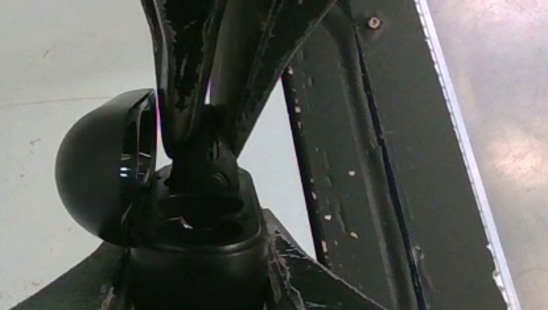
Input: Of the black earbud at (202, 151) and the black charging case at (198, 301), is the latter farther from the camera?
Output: No
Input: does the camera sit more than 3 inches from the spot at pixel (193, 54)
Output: Yes
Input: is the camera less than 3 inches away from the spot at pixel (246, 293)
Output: No
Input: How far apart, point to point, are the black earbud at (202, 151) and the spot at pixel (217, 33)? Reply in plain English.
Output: Close to 1.3 inches.
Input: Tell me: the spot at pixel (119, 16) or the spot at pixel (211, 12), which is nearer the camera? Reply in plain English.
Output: The spot at pixel (211, 12) is nearer.
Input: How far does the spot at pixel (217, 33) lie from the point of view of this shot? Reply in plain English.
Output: Estimated at 3.8 inches.
